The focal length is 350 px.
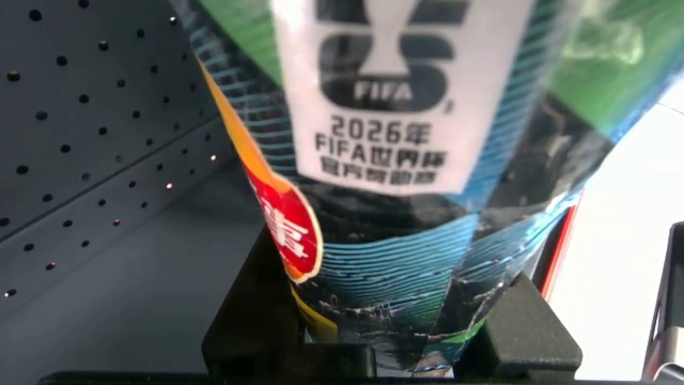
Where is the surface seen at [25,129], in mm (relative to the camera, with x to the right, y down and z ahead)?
(-184, -39, 200)

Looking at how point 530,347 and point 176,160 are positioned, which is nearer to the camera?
point 530,347

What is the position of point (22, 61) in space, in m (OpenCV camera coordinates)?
(-0.171, -0.072, 0.186)

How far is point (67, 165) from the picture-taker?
229mm

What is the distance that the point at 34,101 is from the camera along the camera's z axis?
0.649 ft

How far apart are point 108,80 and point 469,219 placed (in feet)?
0.84

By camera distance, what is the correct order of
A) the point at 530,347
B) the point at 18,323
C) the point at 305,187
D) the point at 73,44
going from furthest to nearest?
the point at 18,323 > the point at 73,44 > the point at 530,347 > the point at 305,187

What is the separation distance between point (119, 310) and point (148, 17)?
219 millimetres

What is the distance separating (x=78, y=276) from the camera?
0.27m

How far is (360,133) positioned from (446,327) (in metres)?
0.05

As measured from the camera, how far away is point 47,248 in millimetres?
241

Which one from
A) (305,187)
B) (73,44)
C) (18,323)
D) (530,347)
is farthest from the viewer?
(18,323)

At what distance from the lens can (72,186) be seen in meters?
0.24

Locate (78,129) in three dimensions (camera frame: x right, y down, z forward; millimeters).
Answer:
(-170, -43, 223)

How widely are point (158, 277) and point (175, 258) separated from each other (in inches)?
0.80

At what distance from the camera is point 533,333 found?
0.241ft

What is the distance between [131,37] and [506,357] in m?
0.27

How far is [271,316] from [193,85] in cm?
25.6

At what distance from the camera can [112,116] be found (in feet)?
0.78

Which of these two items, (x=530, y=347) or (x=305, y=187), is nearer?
(x=305, y=187)

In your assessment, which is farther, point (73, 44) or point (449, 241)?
point (73, 44)

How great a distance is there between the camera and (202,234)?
31.9 centimetres

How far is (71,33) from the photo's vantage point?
0.646ft
